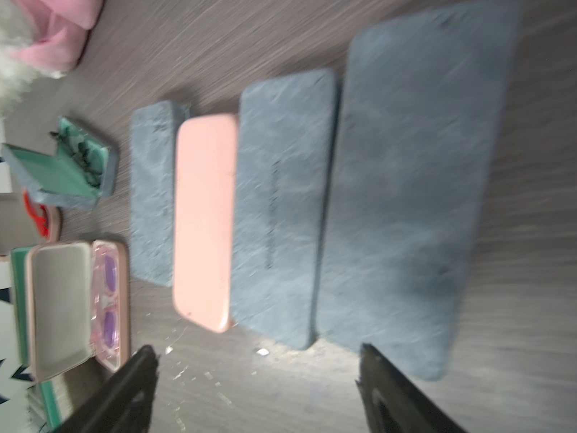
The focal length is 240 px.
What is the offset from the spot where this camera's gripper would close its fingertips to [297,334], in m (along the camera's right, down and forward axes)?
(0.014, 0.020, 0.063)

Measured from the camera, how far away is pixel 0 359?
579mm

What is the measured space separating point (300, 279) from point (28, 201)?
627 mm

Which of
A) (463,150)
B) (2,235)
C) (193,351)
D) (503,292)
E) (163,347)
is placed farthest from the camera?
(2,235)

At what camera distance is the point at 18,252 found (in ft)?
1.036

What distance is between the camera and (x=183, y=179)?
0.688 ft

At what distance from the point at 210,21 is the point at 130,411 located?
27.5 cm

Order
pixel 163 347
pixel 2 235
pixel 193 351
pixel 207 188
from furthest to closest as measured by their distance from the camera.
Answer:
pixel 2 235, pixel 163 347, pixel 193 351, pixel 207 188

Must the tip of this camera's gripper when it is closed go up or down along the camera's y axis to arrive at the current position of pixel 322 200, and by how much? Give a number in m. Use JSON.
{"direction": "up", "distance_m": 0.060}

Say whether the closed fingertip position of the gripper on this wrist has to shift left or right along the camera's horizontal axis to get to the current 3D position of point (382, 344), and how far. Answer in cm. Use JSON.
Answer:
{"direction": "right", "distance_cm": 5.7}

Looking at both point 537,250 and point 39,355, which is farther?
point 39,355

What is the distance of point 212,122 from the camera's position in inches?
7.48

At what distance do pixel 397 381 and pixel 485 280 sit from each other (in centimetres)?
9.6

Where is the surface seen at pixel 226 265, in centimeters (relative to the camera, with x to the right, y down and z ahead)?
(-5.1, 3.7, 19.0)

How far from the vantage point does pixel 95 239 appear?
371 mm

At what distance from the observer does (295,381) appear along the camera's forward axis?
0.197 meters

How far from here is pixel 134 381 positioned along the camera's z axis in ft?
0.242

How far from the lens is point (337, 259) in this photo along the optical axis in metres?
0.142

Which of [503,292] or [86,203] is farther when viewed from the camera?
[86,203]

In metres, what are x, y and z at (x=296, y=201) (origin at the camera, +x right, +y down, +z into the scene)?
(0.004, -0.009, 0.154)

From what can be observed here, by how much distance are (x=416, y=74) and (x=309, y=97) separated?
54 mm

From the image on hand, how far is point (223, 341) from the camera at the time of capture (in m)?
0.236

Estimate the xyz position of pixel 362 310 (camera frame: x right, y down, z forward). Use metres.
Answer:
(0.039, 0.048, 0.137)

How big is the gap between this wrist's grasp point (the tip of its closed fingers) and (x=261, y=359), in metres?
0.139

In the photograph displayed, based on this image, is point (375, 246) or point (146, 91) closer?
point (375, 246)

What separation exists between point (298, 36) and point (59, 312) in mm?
422

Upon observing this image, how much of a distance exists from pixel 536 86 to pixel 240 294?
196mm
